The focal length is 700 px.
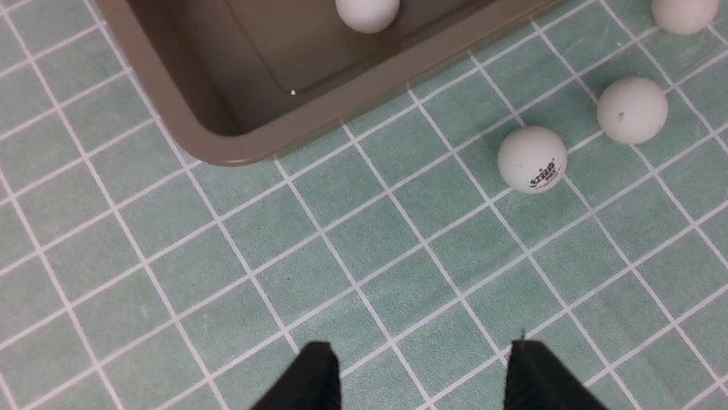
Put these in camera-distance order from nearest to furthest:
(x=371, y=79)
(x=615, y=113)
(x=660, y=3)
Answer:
(x=371, y=79), (x=615, y=113), (x=660, y=3)

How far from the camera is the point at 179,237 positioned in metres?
0.429

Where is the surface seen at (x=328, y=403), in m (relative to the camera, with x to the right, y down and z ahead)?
(-0.005, 0.028, 0.099)

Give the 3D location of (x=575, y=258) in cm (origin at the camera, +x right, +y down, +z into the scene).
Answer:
(12.5, 3.2, 41.2)

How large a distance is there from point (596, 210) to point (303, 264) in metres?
0.179

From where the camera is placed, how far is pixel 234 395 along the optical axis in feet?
1.304

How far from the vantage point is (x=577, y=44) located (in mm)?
457

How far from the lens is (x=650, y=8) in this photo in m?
0.463

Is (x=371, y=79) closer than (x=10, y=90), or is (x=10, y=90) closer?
(x=371, y=79)

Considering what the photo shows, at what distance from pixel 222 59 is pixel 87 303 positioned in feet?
0.565

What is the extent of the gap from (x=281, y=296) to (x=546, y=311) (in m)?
0.154

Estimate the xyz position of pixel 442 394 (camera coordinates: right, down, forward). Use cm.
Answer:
(4.4, 10.6, 39.1)

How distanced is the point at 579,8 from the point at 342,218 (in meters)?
0.213

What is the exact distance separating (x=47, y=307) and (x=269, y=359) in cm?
13.2

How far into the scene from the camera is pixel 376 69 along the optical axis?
1.169 feet

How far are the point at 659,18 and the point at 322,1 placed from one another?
0.220m

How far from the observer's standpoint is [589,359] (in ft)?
1.289

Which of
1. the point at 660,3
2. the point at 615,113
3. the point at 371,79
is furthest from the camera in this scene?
the point at 660,3

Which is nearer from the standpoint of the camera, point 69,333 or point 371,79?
point 371,79

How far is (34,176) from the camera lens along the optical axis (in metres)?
0.447

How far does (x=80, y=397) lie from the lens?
402 mm

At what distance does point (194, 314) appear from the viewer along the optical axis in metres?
0.413
